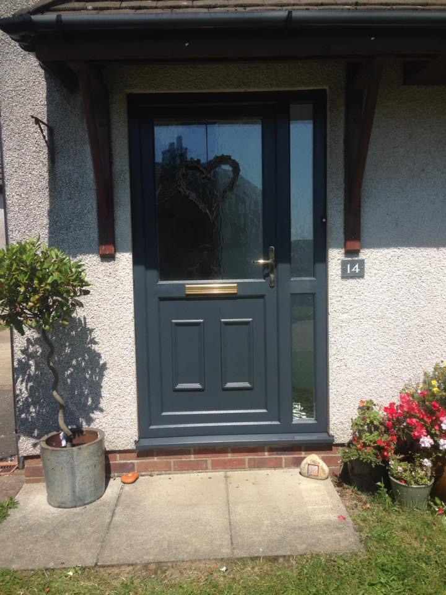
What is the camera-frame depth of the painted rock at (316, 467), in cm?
352.1
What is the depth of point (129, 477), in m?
3.545
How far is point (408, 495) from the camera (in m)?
3.104
